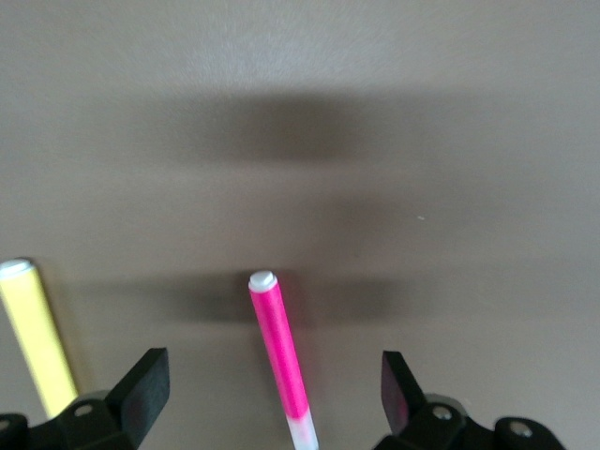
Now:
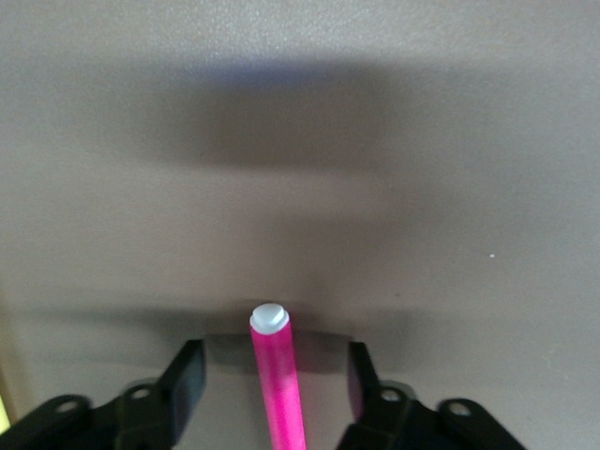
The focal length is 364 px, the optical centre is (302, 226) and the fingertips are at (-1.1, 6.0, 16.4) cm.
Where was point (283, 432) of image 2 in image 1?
[284, 372]
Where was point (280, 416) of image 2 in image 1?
[280, 360]
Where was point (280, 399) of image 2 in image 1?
[279, 346]
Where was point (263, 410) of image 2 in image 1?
[267, 355]
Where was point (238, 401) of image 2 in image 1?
[245, 349]
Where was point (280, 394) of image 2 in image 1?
[279, 341]
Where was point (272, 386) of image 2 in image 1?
[271, 335]
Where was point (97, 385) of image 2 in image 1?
[131, 341]
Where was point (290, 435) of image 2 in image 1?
[290, 375]
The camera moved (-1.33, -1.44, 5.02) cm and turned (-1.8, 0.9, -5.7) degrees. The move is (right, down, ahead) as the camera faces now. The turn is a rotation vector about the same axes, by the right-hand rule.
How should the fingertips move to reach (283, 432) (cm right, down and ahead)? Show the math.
Match in image 1: (284, 372)
Lens distortion: small
Corrected for the turn = (284, 372) rotated by (1.8, -0.9, 5.7) degrees = (265, 356)
Disparity in y = 356 - 432 = -76 px
Pixels from centre = 356 - 226 = 130 px
Depth = (focal length × move down - pixels from centre × move ahead) / disparity = (364 × (-1.44) - 130 × 5.02) / (-76) = (-524.16 - 652.6) / (-76) = -1176.76 / (-76) = 15.5 cm
Right of the camera = (x - centre x) × depth / focal length = (283 - 302) × 15.5 / 364 = -0.8 cm
Down from the camera = (y - centre y) × depth / focal length = (432 - 226) × 15.5 / 364 = 8.8 cm
From the fingertips = (right, down, depth) - fingertips = (-0.8, 8.8, 15.5) - (-1.1, 6.0, 16.4) = (0.3, 2.8, -0.9) cm
Would the fingertips close on that exact spot? no
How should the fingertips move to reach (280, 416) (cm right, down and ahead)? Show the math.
Match in image 1: (280, 360)
Lens distortion: small
Corrected for the turn = (280, 360) rotated by (1.8, -0.9, 5.7) degrees = (262, 344)
Disparity in y = 344 - 416 = -72 px
Pixels from centre = 344 - 226 = 118 px
Depth = (focal length × move down - pixels from centre × move ahead) / disparity = (364 × (-1.44) - 118 × 5.02) / (-72) = (-524.16 - 592.36) / (-72) = -1116.52 / (-72) = 15.5 cm
Right of the camera = (x - centre x) × depth / focal length = (280 - 302) × 15.5 / 364 = -0.9 cm
Down from the camera = (y - centre y) × depth / focal length = (416 - 226) × 15.5 / 364 = 8.1 cm
From the fingertips = (right, down, depth) - fingertips = (-0.9, 8.1, 15.5) - (-1.1, 6.0, 16.4) = (0.2, 2.1, -0.9) cm
Would the fingertips close on that exact spot? no
